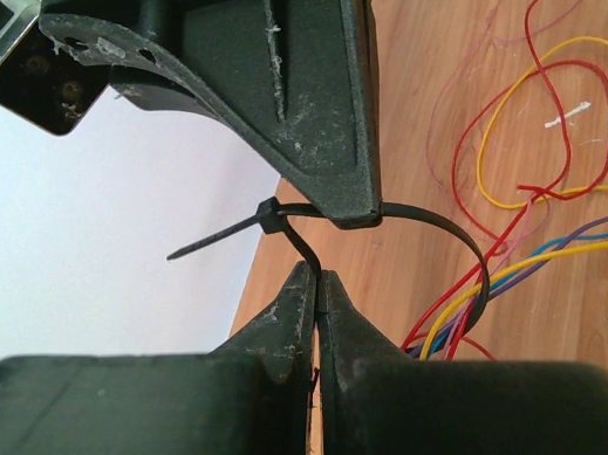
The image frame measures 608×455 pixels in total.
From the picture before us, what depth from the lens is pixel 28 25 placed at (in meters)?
0.173

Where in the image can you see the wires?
(545, 256)

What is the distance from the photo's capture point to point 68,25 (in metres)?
0.136

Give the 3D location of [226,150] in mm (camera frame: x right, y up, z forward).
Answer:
(-103, 103, 614)

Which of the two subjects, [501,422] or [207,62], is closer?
[501,422]

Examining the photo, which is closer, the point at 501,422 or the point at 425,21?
the point at 501,422

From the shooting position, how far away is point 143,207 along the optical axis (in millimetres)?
561

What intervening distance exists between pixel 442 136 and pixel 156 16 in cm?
25.2

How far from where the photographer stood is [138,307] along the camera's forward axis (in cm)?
54.8

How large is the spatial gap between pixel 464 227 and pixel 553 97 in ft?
0.296

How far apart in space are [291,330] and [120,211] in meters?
0.506

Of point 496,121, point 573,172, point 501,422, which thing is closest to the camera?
point 501,422

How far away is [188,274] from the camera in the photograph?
22.74 inches

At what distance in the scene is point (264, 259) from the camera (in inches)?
21.88

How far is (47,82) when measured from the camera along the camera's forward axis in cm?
18.9

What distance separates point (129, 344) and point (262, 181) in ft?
0.869

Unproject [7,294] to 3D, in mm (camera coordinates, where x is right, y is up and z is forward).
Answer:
(-314, -71, 491)

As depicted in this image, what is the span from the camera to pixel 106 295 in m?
0.534
